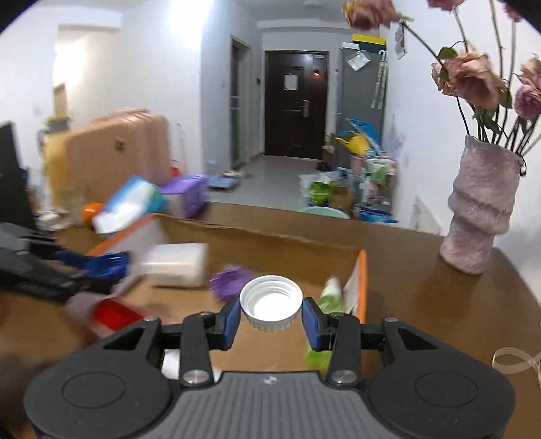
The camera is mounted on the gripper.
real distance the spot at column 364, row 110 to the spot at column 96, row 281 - 2.93 metres
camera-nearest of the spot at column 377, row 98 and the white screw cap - the white screw cap
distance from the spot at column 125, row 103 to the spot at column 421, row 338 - 3.60 metres
